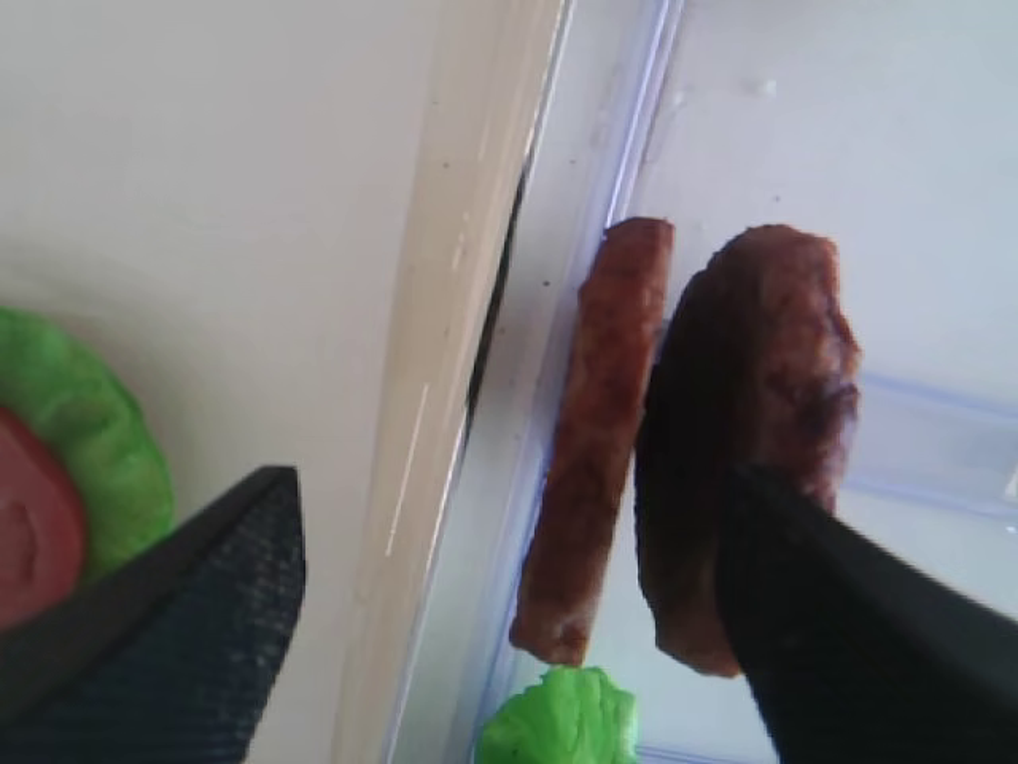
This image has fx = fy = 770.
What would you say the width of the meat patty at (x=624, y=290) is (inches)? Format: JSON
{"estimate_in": 0.5}
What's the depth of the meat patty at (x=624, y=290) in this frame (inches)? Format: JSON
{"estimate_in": 5.0}
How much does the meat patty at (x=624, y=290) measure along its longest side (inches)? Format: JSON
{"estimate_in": 3.2}
